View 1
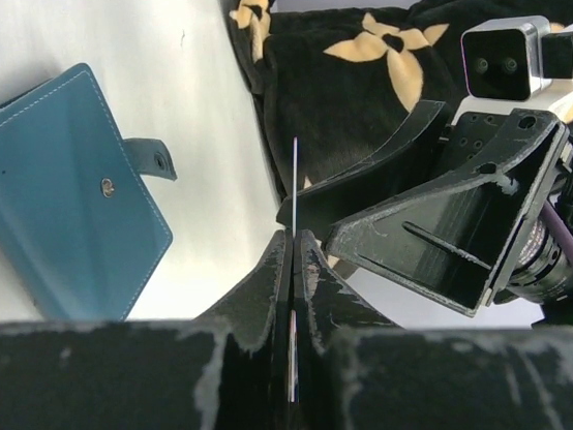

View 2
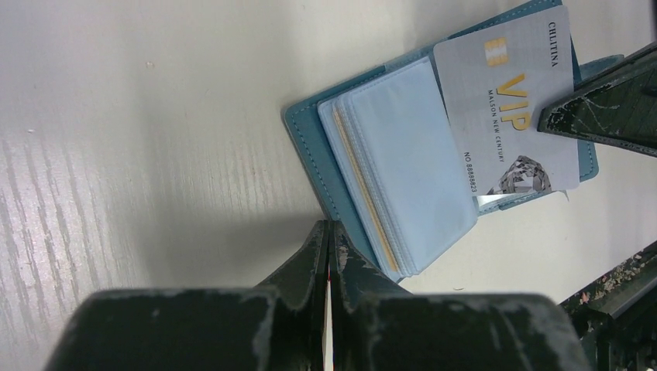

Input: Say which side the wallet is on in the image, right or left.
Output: right
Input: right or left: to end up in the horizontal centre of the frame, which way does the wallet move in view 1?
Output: right
